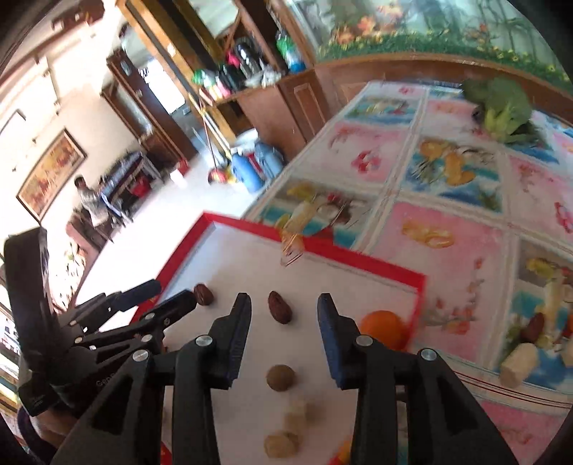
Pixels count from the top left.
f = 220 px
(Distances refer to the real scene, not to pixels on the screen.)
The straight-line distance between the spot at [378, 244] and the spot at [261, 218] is 14.2 cm.
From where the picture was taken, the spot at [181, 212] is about 217.9 cm away.
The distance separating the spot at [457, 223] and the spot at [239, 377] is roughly 24.1 cm.
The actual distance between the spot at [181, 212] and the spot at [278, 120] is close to 144.3 cm.
